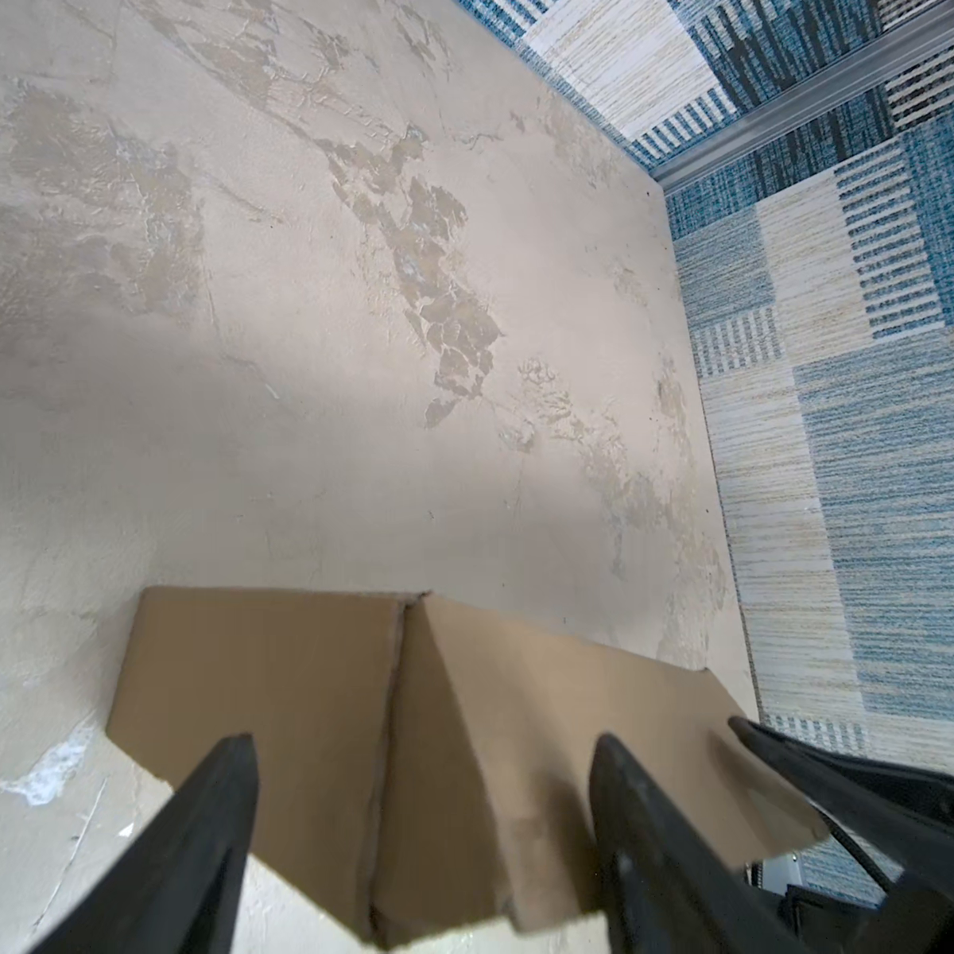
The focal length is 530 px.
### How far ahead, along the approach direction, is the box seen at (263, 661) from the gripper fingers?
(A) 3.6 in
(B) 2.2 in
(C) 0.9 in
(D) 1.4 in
(D) 1.4 in

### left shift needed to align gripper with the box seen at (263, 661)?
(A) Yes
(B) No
(A) Yes

